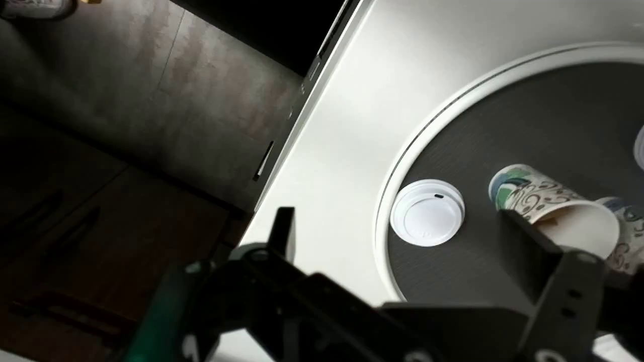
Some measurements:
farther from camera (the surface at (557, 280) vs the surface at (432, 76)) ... The surface at (432, 76).
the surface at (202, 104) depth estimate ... 134.6 cm.
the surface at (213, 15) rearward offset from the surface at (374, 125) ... 69.5 cm.
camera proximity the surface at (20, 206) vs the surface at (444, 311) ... The surface at (444, 311).
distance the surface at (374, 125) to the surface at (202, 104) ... 106.5 cm.
